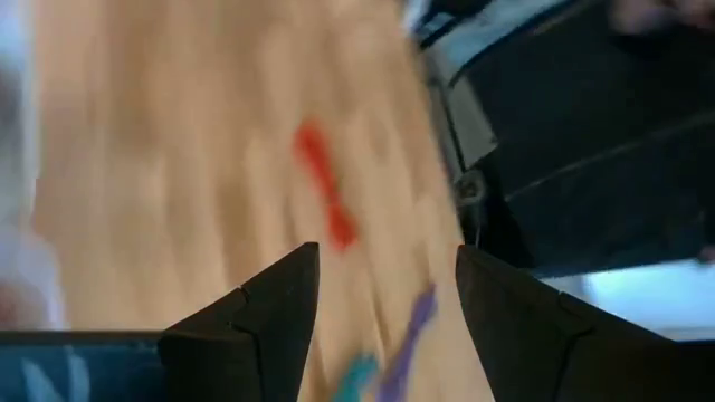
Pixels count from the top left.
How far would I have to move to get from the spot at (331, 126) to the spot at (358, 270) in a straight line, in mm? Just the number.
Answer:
192
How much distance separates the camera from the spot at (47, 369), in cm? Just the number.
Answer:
3.6
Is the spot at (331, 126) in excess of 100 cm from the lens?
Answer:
No.
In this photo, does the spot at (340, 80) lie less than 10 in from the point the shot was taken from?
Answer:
No.
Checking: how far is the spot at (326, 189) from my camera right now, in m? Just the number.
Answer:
0.445
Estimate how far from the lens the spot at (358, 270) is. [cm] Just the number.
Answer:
44.4
